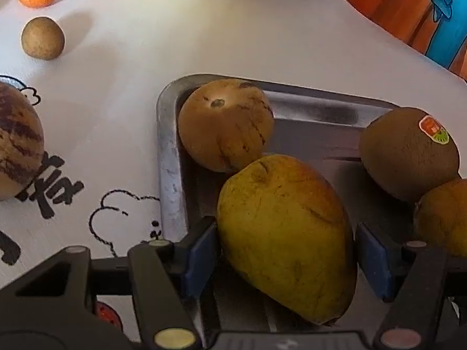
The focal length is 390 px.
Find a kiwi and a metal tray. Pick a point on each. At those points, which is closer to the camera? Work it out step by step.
Kiwi: at (409, 154), depth ≈ 21.4 cm
Metal tray: at (320, 126), depth ≈ 26.5 cm
Comparison: 21.4 < 26.5
Closer to the camera: kiwi
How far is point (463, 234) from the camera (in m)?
0.172
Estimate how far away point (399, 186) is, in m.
0.219
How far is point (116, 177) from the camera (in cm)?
17.2
